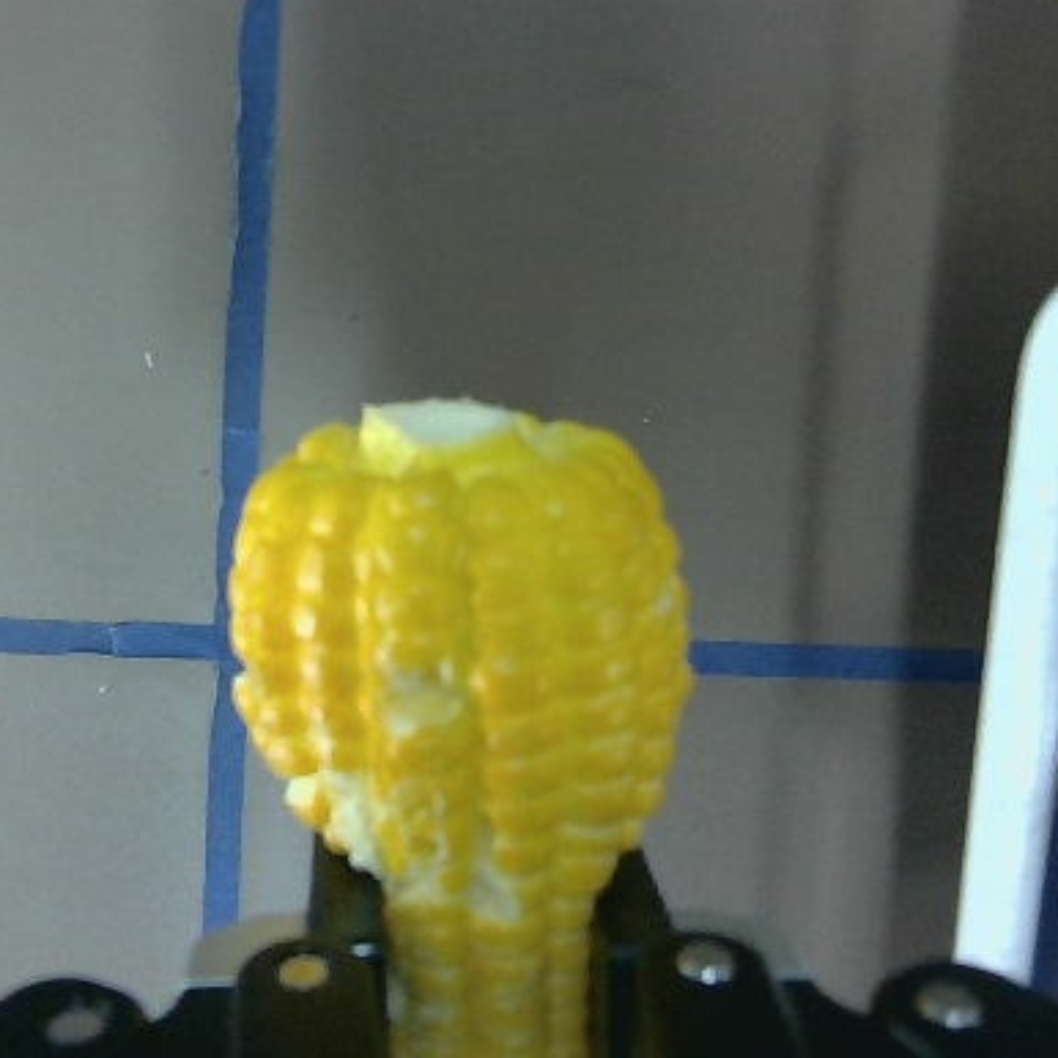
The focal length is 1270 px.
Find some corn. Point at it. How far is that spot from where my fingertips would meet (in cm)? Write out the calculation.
Where the fingertips would meet: pixel (465, 861), depth ≈ 16.0 cm
Corn: pixel (459, 598), depth ≈ 12.4 cm
Forward = object depth − fingertip depth = 12.4 − 16.0 = -3.6 cm
Right of the fingertips ≈ -0.3 cm
Down from the fingertips ≈ -3.9 cm
Straight-line distance = √(forward² + right² + down²) = √((-3.6)² + (-0.3)² + (-3.9)²) = 5.3 cm
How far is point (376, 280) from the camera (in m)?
0.333
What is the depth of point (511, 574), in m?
0.123
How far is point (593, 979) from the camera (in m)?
0.111
